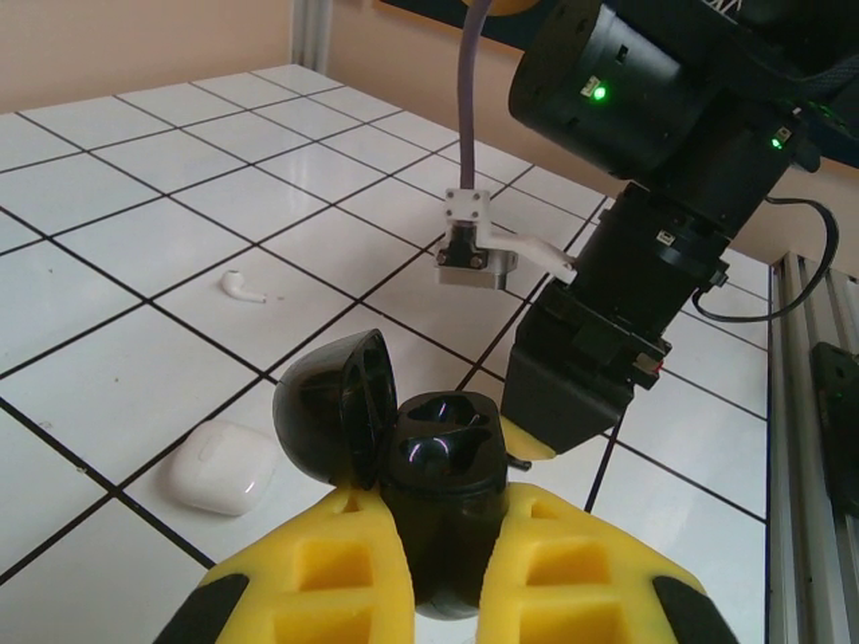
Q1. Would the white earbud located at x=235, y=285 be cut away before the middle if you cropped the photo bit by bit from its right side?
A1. No

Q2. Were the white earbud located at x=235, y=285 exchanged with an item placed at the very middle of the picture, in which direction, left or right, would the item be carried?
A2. Left

